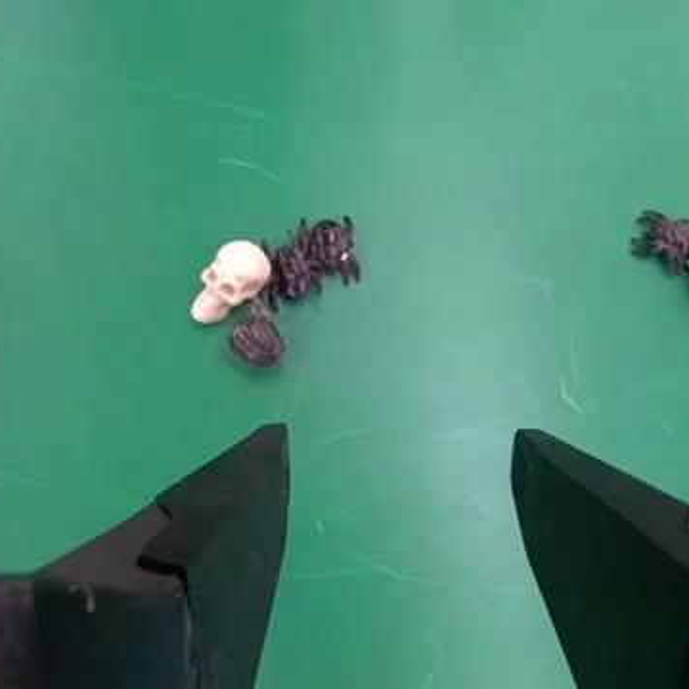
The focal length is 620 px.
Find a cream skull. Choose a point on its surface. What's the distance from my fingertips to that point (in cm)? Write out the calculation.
Where the fingertips would meet: at (409, 452), depth ≈ 10.9 cm
Cream skull: at (232, 282), depth ≈ 22.9 cm
Forward = object depth - fingertip depth = 22.9 - 10.9 = 12.0 cm
Right of the fingertips ≈ -5.4 cm
Down from the fingertips ≈ -4.2 cm
Distance = √(forward² + right² + down²) = √(12.0² + (-5.4)² + (-4.2)²) = 13.8 cm
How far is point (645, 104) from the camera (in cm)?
28.7
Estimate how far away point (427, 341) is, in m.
0.245
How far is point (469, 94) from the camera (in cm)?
28.1
